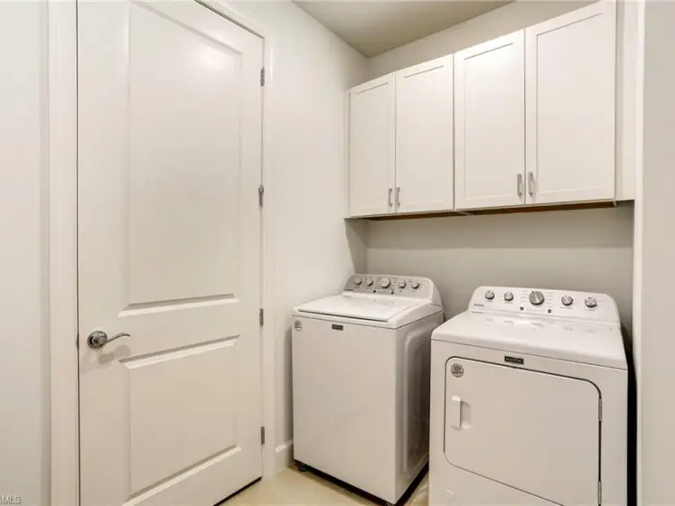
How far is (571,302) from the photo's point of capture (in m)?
1.75

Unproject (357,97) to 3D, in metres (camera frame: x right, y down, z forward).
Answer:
(0.13, -1.04, 2.42)

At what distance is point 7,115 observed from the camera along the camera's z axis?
3.79 ft

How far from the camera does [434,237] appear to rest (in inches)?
95.7

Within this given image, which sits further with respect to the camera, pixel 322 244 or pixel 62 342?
pixel 322 244

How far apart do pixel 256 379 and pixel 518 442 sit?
124cm

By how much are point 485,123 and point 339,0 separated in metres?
1.09

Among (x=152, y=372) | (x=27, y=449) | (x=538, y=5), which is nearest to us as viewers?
(x=27, y=449)

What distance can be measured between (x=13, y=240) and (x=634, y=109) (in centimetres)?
231

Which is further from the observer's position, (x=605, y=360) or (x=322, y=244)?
(x=322, y=244)

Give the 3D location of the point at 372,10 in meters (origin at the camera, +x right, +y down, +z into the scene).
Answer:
(0.21, -1.45, 2.17)

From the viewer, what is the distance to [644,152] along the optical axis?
999 mm

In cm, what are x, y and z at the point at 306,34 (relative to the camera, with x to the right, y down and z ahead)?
(-18, -131, 219)

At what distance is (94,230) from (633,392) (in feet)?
6.78

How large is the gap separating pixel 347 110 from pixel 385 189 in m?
0.65

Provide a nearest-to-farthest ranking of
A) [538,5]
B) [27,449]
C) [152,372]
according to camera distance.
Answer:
[27,449] < [152,372] < [538,5]

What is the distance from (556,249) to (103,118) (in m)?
2.24

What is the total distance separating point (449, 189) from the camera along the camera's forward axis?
80.7 inches

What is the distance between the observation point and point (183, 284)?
160 centimetres

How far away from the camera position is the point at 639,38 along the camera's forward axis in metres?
1.14

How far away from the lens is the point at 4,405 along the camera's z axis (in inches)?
45.6

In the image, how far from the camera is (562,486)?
4.23 ft

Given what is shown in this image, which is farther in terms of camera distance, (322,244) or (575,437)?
(322,244)
